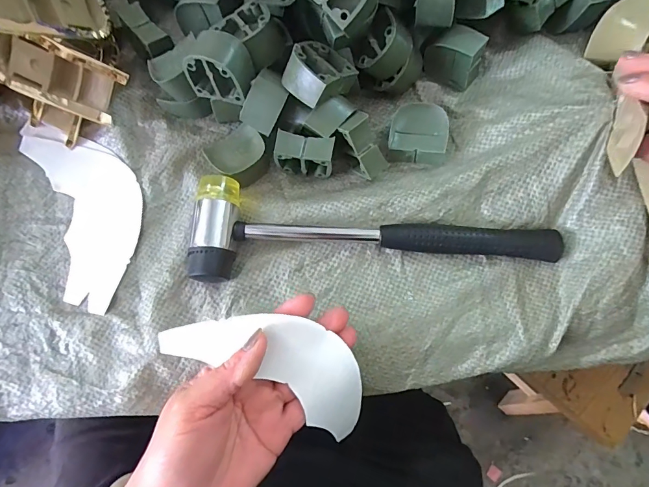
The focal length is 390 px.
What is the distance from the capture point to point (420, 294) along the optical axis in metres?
0.30

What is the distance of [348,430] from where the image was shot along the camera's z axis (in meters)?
0.30

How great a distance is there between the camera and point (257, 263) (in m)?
0.30

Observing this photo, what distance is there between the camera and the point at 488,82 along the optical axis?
33.8 centimetres

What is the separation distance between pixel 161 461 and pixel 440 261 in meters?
0.23

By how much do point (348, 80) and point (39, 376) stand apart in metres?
0.31

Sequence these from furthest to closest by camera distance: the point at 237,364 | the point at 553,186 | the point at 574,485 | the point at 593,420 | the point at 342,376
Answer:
the point at 574,485, the point at 593,420, the point at 553,186, the point at 342,376, the point at 237,364

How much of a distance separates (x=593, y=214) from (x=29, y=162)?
450mm

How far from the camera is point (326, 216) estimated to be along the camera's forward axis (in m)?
0.31

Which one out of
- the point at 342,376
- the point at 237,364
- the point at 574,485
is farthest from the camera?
the point at 574,485

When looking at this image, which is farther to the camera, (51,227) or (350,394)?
(51,227)

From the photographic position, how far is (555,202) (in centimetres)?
30.0

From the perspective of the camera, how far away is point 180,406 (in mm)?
230

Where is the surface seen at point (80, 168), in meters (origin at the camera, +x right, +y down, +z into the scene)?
(-0.205, -0.063, 0.330)

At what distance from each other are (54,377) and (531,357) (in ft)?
1.14

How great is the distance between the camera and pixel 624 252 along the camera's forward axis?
27.6 cm

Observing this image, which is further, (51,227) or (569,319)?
(51,227)

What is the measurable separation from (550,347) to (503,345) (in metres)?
0.04

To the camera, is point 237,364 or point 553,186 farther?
point 553,186

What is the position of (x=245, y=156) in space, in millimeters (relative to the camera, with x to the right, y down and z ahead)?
(-62, -68, 308)

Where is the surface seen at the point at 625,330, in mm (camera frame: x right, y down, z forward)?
(224, 64, 293)

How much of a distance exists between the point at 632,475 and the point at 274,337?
1.07m

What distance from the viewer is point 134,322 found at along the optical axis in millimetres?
293
